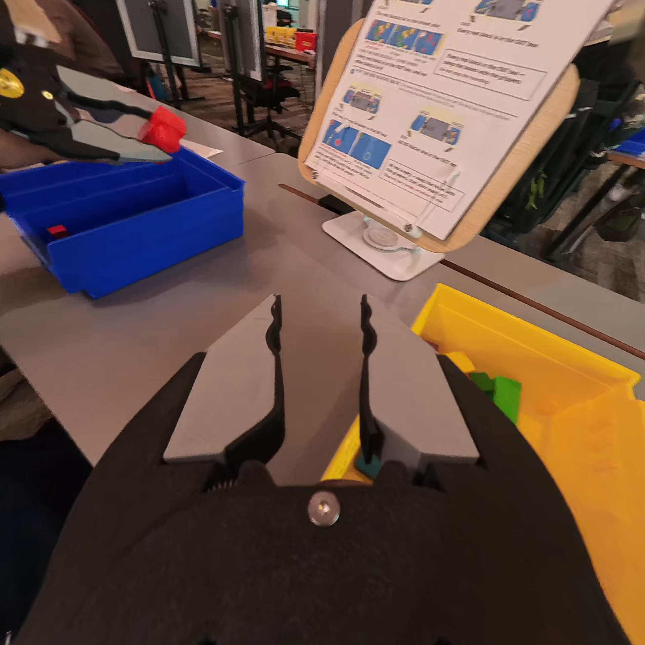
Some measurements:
**Question:** What's the distance from my viewpoint to the blue box at (146, 237)? (in metres) Just the number.
**Answer:** 0.384

**Question:** How far is it from the yellow box at (523, 335) over to the red block at (163, 130)? (in metres) Just the number.
**Answer:** 0.495

**Question:** The surface at (38, 207) vs the yellow box at (523, 335), which is nearer the lens?
**Answer:** yellow box at (523, 335)

